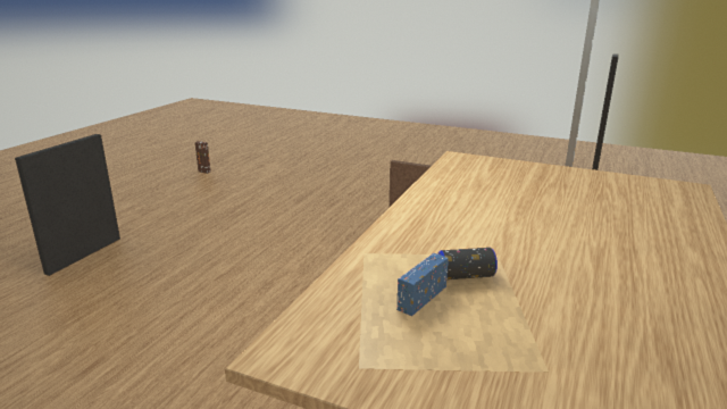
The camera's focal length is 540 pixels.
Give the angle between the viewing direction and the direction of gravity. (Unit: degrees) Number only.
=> 67
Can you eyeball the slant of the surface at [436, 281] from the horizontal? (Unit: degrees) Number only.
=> 90
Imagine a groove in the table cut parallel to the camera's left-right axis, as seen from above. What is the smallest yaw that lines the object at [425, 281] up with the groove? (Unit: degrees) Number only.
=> 53
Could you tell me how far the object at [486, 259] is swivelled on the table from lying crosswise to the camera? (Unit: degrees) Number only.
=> 8
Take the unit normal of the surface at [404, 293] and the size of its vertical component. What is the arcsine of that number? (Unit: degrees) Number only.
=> 0
